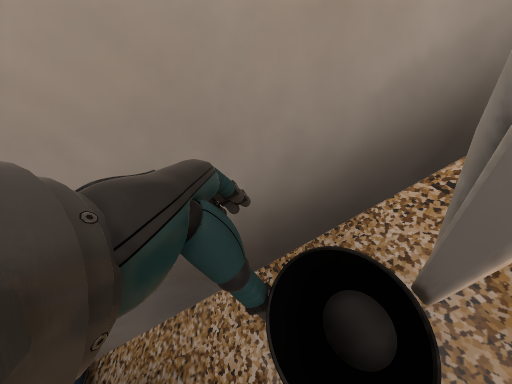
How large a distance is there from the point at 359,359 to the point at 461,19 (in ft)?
1.980

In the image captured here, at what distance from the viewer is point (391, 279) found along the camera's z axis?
9.1 centimetres

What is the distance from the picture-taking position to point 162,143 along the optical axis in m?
0.351

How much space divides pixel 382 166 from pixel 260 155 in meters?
0.435

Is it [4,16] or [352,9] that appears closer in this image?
[4,16]

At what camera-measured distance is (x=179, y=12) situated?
0.244 meters

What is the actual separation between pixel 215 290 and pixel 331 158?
2.608 feet

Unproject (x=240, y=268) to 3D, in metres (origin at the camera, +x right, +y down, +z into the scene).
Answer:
(-0.009, 0.043, 0.102)

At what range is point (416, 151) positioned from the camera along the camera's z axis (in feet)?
1.943

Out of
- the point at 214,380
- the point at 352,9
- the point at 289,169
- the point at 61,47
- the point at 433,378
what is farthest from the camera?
the point at 289,169

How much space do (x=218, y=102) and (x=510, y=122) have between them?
358 millimetres

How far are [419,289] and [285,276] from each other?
0.221 feet

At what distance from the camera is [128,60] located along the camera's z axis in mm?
261

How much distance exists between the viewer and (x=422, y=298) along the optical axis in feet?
0.289

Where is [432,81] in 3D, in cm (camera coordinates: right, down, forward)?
(41.7, -26.1, 42.9)

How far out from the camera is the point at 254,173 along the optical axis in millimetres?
464

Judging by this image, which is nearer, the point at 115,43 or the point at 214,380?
the point at 214,380

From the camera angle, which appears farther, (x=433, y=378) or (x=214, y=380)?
(x=214, y=380)

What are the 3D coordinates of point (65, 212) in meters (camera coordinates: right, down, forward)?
(-0.041, 0.004, 0.039)

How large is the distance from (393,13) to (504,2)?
25.7 centimetres

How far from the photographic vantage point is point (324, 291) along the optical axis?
171mm

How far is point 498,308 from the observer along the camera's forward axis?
0.141 metres

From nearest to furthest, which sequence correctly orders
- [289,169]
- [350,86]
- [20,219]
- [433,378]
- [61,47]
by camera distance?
[20,219] < [433,378] < [61,47] < [350,86] < [289,169]
